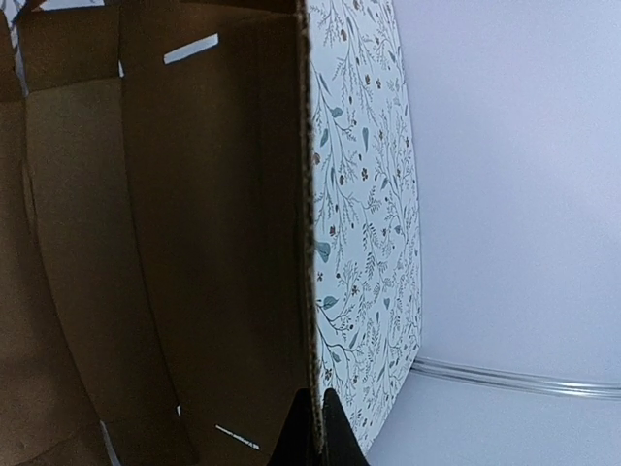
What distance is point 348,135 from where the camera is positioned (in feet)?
1.186

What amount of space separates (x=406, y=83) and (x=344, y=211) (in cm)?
32.5

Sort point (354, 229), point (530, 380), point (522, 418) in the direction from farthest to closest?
point (530, 380)
point (522, 418)
point (354, 229)

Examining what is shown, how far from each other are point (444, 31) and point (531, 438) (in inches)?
31.84

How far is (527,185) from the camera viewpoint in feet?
1.636

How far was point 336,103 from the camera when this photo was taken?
13.12 inches

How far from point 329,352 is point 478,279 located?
415mm

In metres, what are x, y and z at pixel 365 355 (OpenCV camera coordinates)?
(0.077, 0.180, 0.451)

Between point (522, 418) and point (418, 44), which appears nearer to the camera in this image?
point (418, 44)

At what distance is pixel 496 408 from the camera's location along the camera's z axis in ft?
1.958

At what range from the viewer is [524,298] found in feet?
1.884

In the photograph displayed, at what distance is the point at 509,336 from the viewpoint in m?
0.622

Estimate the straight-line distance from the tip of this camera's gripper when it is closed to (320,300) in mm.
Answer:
239

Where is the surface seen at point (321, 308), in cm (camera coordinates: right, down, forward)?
(1.0, 7.9, 33.5)

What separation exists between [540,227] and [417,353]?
1.451ft

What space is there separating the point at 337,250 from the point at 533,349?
0.588 metres

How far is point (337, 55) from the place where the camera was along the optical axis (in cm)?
32.8

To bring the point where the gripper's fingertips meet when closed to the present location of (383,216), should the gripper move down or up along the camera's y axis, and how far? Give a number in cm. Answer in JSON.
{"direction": "up", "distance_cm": 7.4}

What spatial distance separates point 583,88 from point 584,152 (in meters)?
0.109

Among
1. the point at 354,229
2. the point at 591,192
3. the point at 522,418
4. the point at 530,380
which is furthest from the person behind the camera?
the point at 530,380

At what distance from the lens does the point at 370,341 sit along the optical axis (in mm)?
460

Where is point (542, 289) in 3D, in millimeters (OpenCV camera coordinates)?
(463, 118, 546)

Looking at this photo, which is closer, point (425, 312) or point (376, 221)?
point (376, 221)

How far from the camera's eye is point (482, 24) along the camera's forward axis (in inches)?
16.76

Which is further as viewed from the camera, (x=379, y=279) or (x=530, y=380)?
(x=530, y=380)

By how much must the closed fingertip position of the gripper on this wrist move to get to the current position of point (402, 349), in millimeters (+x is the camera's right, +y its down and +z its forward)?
(178, 183, 519)
